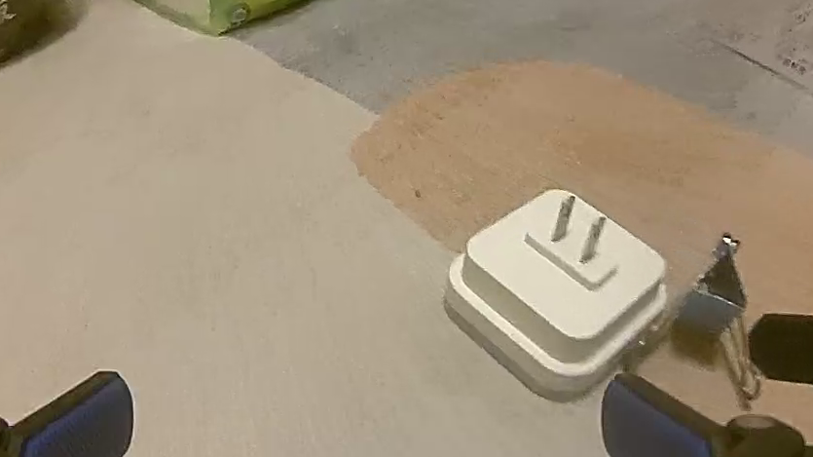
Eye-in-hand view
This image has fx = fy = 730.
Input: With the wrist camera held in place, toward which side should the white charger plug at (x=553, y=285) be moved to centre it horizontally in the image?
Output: Left.
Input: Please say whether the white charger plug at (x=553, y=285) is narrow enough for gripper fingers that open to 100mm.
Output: Yes.
